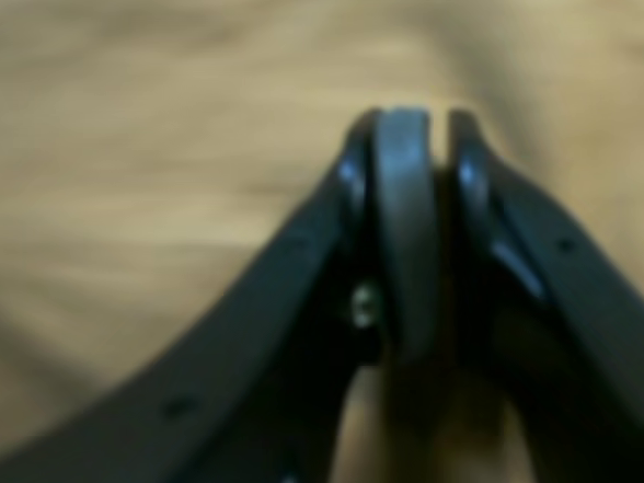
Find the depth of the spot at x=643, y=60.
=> 111mm
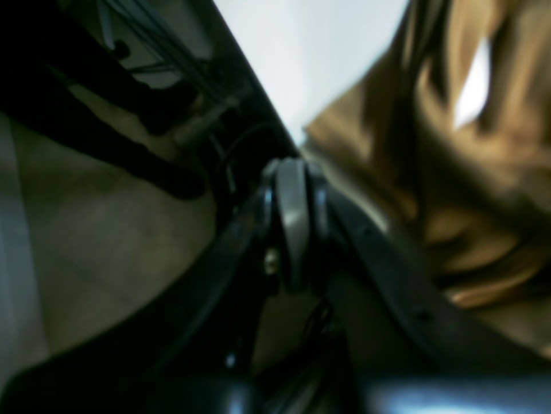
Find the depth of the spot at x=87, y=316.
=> 1280mm
